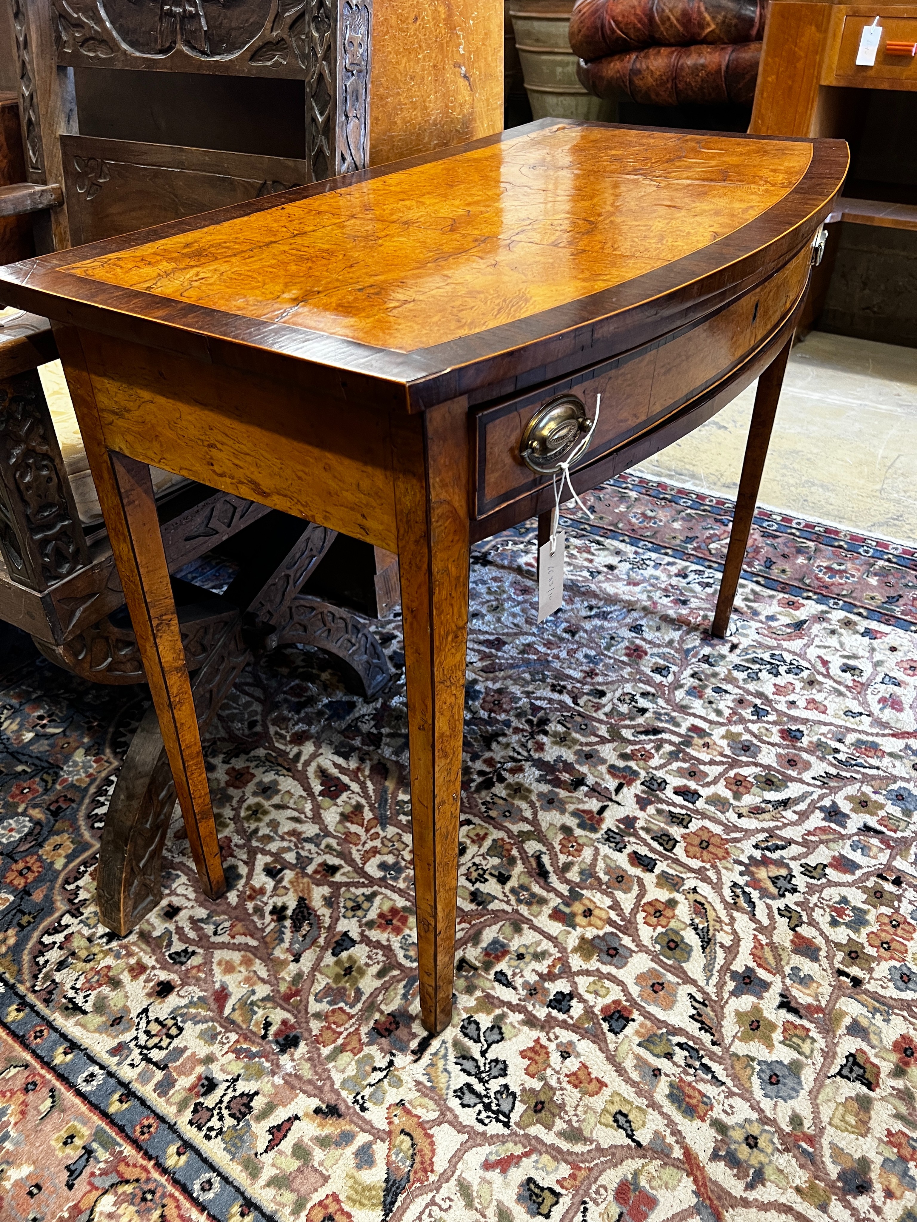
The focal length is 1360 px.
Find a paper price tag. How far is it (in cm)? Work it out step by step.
Position in the image: (550, 577)
Edge pixels: (545, 618), (558, 530)
Size in pixels = sqrt((558 - 545)^2 + (618 - 530)^2) = 89 px
Actual size: about 11.1 cm
Depth = focal length * actual size / size in pixels = 1360 * 11.1 / 89 = 169.6 cm
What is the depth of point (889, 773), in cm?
242.0
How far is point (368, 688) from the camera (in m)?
2.607
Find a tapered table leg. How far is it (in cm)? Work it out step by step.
Position in the image: (434, 677)
Edge pixels: (434, 408), (439, 1029)
Size in pixels = sqrt((439 - 434)^2 + (1029 - 408)^2) = 621 px
Actual size: about 72.6 cm
Depth = focal length * actual size / size in pixels = 1360 * 72.6 / 621 = 159.0 cm
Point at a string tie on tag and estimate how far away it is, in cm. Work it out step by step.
Position in the image: (567, 481)
Edge pixels: (550, 552), (598, 395)
Size in pixels = sqrt((598 - 550)^2 + (552 - 395)^2) = 164 px
Actual size: about 19.4 cm
Depth = focal length * actual size / size in pixels = 1360 * 19.4 / 164 = 160.9 cm
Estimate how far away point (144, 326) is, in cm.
153.5
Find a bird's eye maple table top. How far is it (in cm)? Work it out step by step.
Position in the image: (471, 237)
Edge pixels: (73, 274), (801, 176)
Size in pixels = sqrt((801 - 73)^2 + (274 - 176)^2) = 735 px
Actual size: about 96.9 cm
Depth = focal length * actual size / size in pixels = 1360 * 96.9 / 735 = 179.3 cm
